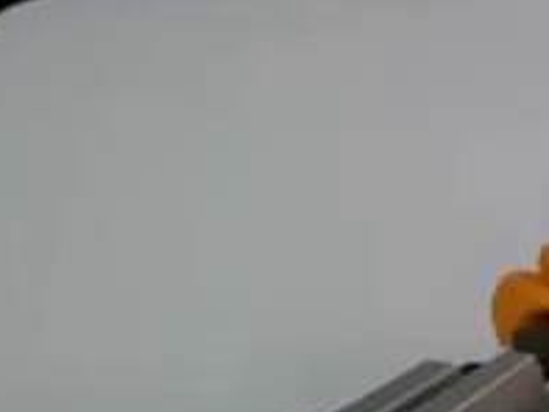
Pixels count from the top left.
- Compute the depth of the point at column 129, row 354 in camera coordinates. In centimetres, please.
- 28.7 centimetres.
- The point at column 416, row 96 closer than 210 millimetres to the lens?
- No.
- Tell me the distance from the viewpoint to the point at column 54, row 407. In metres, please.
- 0.277 metres.
